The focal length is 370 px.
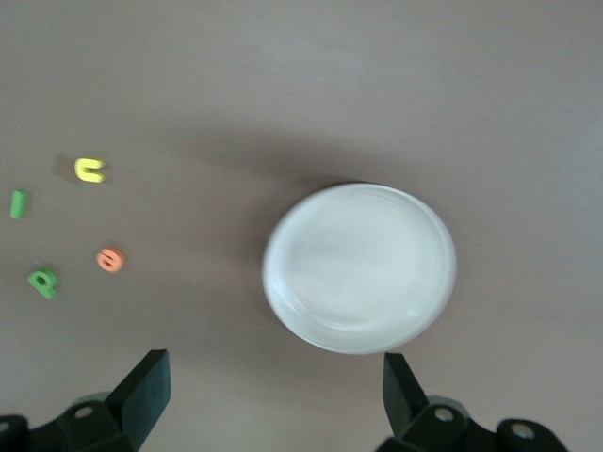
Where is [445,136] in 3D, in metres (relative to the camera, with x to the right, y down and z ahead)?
(0.141, -0.091, 0.363)

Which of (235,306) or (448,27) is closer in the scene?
(448,27)

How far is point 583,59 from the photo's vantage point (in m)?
0.337

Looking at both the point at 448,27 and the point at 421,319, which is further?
the point at 421,319

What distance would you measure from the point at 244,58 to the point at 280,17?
49mm

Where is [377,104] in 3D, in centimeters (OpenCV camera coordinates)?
(7.1, -12.0, 35.4)

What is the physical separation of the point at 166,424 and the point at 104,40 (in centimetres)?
46.8

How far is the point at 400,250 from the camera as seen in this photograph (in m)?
0.397

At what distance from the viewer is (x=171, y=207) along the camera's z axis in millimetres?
392

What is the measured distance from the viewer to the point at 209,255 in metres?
0.409

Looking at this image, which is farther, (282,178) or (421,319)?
(421,319)

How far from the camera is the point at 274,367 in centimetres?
45.6

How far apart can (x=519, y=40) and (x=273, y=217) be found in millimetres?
289

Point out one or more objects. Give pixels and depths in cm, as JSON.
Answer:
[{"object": "plate", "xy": [358, 268], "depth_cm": 40.6}]

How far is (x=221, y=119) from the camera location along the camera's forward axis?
0.361 meters

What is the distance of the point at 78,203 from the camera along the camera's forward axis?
39.3cm

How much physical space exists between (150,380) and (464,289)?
0.374 metres

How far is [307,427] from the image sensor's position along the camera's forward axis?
1.594 ft
